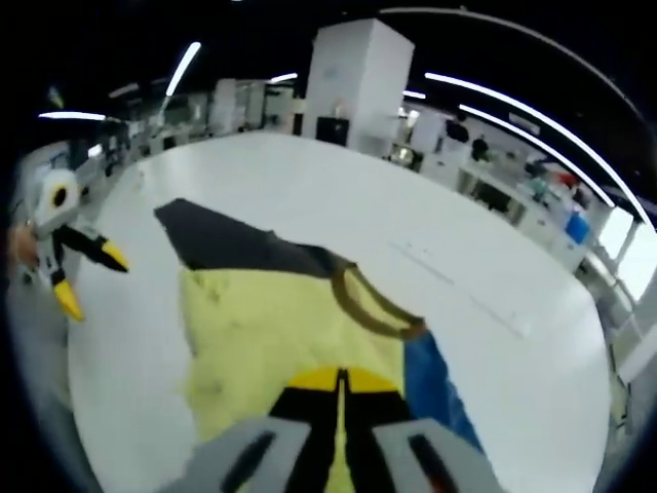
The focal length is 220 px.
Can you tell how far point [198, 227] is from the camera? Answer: 33.0 centimetres.
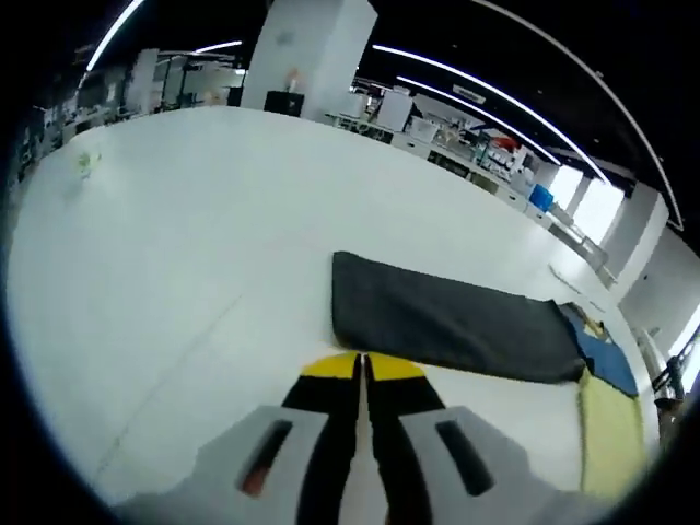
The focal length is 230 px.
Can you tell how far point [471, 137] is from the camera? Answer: 525.2 centimetres.
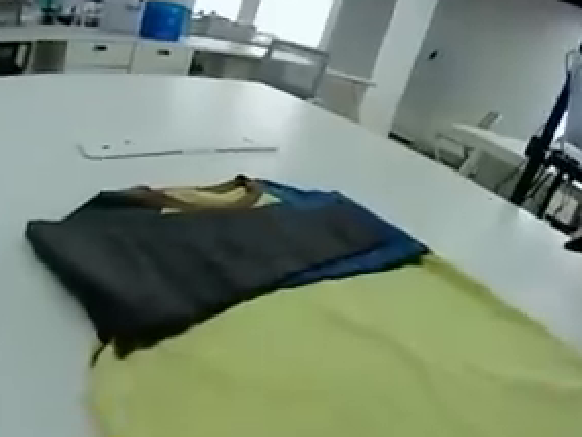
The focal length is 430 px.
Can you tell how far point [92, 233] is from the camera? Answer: 30.4 centimetres.
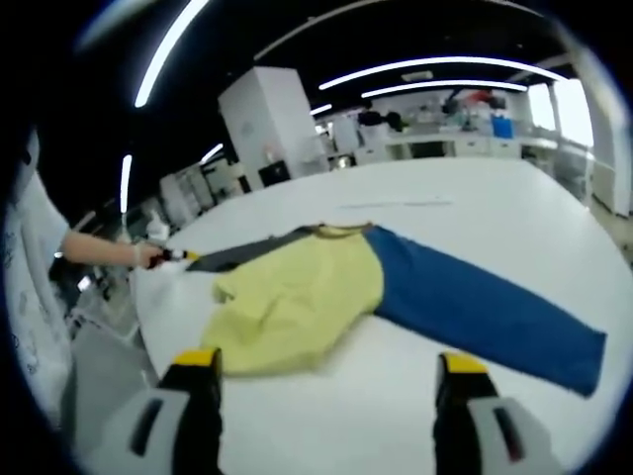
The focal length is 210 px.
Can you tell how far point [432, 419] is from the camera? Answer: 11.2 centimetres.
